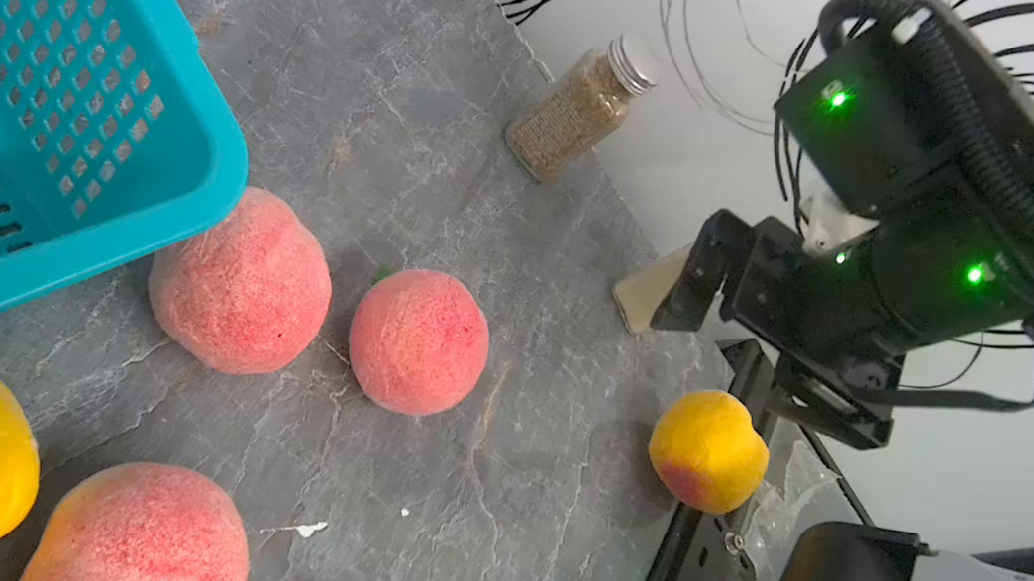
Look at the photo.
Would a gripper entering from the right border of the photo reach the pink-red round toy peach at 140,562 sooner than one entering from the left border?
no
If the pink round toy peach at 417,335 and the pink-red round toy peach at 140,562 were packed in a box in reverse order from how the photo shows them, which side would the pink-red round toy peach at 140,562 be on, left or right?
right
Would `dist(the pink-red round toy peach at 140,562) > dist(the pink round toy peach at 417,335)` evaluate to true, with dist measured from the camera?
no
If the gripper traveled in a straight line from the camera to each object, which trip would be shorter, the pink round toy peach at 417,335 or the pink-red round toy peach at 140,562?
the pink-red round toy peach
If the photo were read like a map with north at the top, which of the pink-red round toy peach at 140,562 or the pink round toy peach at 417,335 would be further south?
the pink-red round toy peach
